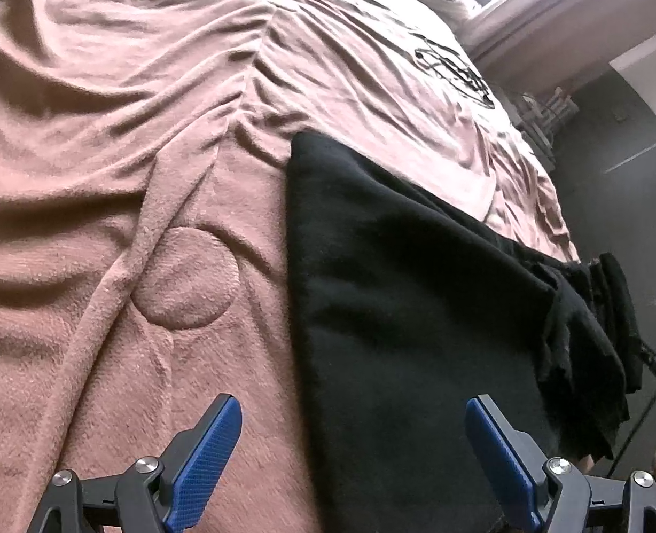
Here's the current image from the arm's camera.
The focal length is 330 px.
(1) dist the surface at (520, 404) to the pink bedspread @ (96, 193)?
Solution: roughly 30.2 cm
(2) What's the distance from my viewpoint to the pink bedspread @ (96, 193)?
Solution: Roughly 12.7 cm.
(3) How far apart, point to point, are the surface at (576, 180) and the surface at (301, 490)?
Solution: The distance is about 182.9 cm.
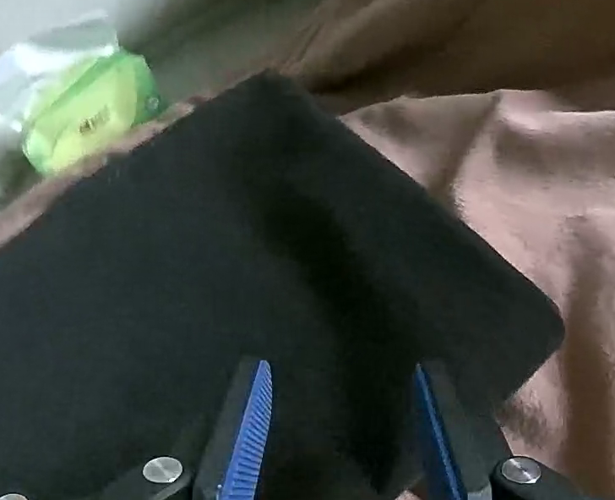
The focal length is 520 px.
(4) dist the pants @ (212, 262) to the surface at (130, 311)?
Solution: roughly 3.8 cm
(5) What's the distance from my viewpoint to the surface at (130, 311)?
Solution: Roughly 20.2 cm.
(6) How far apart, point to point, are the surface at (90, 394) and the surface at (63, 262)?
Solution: The distance is about 7.4 cm.
